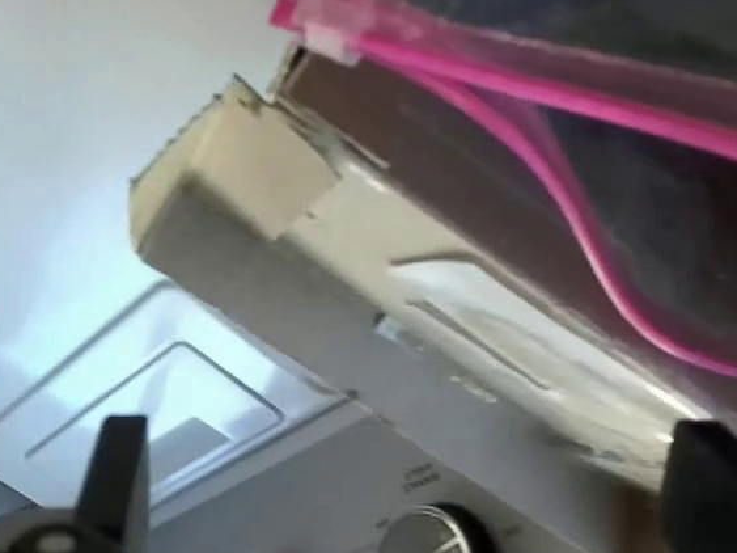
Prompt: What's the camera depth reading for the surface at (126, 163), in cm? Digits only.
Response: 52.1

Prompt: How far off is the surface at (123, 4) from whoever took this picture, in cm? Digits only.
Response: 45.8

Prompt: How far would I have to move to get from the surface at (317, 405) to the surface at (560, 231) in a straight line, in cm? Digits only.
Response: 39.6

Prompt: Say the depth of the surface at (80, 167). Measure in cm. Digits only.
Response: 52.5

